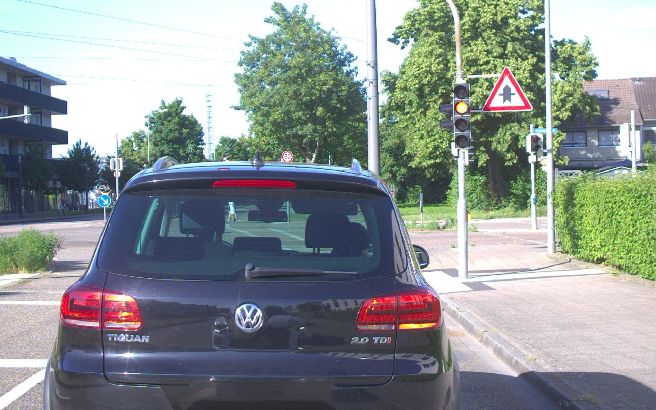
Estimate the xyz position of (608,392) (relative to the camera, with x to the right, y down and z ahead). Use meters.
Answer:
(2.02, 1.36, 8.38)

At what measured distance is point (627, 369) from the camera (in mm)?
9336

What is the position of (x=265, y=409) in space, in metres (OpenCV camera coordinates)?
(-0.25, 0.85, 4.79)

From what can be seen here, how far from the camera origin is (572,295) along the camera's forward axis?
15.8m

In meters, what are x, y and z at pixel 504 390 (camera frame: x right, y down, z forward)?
(1.42, 1.49, 9.31)

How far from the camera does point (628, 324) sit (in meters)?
12.4

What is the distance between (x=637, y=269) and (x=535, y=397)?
33.6 feet

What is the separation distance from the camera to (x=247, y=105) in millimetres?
69980

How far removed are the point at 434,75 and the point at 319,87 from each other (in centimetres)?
1757

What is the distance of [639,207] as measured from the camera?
18.0 m

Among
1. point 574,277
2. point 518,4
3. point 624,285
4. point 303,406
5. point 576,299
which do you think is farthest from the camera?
point 518,4

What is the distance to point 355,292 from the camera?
4702 mm

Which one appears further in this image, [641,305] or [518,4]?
[518,4]

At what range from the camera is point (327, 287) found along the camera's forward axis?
4.76 meters

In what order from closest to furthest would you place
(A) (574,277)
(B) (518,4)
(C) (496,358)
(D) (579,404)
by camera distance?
(D) (579,404) < (C) (496,358) < (A) (574,277) < (B) (518,4)

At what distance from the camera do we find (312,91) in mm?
66133

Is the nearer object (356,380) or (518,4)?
(356,380)

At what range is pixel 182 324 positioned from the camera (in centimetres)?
468

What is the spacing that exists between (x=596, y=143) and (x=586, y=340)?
203 ft

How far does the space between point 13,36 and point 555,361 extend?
1242 cm

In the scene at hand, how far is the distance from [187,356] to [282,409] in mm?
440

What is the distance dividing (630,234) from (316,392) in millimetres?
14778
